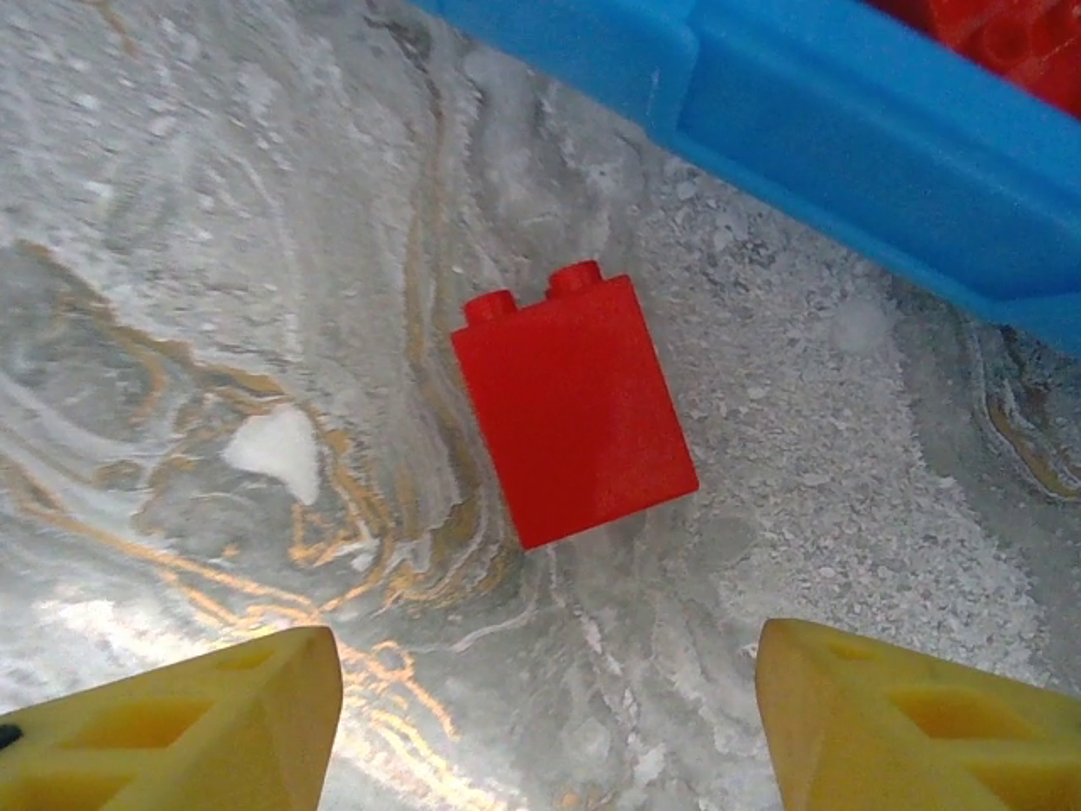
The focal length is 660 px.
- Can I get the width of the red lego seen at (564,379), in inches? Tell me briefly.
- 1.2 inches or so.
